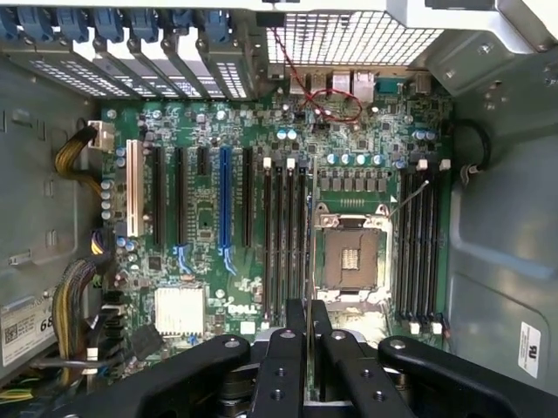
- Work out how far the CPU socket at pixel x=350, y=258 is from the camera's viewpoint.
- Roughly 31.8 cm
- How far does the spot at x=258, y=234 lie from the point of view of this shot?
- Roughly 32.0 cm
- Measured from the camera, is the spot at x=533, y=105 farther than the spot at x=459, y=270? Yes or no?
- No
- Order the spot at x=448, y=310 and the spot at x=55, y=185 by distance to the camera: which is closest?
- The spot at x=55, y=185
